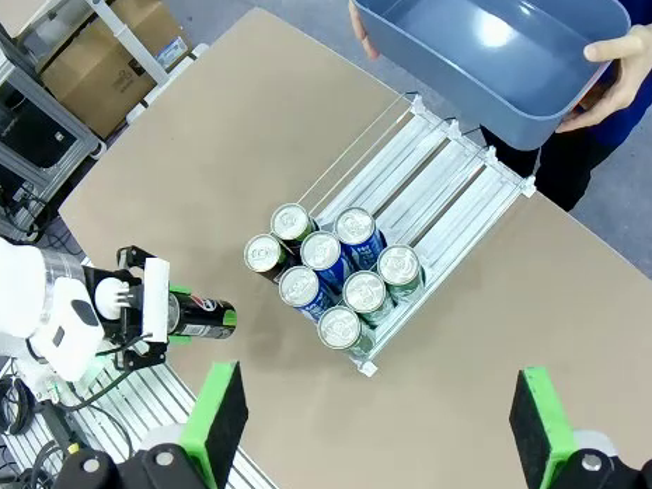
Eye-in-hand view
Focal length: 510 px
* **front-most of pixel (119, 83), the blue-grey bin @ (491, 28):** The blue-grey bin @ (491, 28)
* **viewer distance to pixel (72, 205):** 0.94 metres
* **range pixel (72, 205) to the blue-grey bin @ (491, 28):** 0.83 metres
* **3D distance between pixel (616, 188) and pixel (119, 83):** 2.01 metres
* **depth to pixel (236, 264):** 0.81 metres
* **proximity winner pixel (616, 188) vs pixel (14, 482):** Pixel (14, 482)
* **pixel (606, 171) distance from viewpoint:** 1.59 metres
